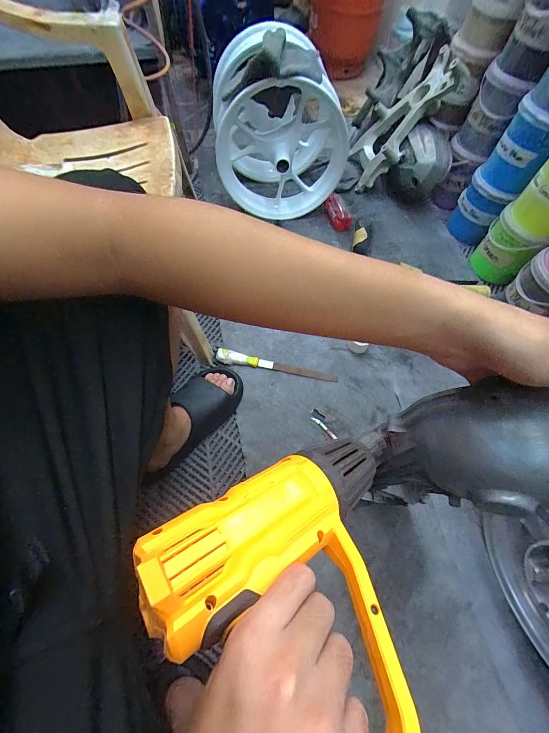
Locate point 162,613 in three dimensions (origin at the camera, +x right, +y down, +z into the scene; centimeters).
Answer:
(-6.0, 13.2, 15.7)

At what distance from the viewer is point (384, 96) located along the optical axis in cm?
94.0

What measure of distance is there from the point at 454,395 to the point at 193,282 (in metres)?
0.254

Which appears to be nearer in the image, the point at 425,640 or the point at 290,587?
the point at 290,587

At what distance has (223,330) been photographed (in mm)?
784

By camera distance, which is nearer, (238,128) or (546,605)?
(546,605)

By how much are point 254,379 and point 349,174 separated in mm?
918

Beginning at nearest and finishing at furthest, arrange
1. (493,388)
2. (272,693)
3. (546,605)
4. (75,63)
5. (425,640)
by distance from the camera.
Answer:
(272,693)
(493,388)
(546,605)
(425,640)
(75,63)

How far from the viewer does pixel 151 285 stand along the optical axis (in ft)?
0.729

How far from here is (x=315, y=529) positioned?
22.2 centimetres

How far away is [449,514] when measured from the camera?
1.983 ft

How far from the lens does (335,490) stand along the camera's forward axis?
0.795 feet

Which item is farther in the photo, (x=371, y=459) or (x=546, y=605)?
(x=546, y=605)

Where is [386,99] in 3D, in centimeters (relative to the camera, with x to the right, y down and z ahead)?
(35.9, -85.8, 94.8)

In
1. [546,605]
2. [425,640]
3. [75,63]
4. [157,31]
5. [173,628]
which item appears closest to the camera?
[173,628]

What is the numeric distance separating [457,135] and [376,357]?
2.432 feet

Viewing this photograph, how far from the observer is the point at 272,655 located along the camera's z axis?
0.144 m

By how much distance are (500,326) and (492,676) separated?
0.669 metres

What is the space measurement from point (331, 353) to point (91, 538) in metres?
0.628

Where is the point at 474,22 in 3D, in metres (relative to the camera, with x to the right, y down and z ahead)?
(0.524, -0.899, 0.772)

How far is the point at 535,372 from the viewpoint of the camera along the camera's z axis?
18.9 cm

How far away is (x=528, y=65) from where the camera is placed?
693 mm

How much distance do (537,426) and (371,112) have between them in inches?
47.16
